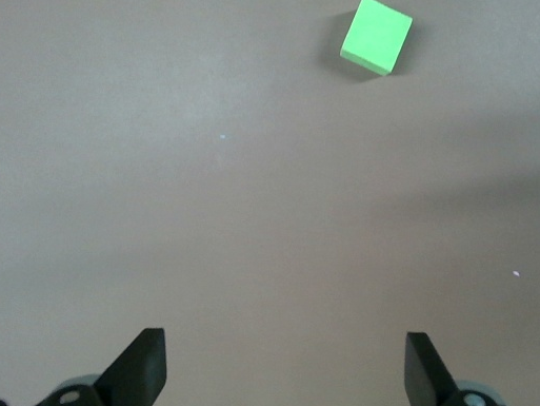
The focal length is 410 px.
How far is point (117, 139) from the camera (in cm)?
54.6
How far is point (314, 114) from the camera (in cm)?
52.5
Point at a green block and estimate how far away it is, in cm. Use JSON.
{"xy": [377, 33], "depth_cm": 44.2}
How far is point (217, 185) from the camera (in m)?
0.552
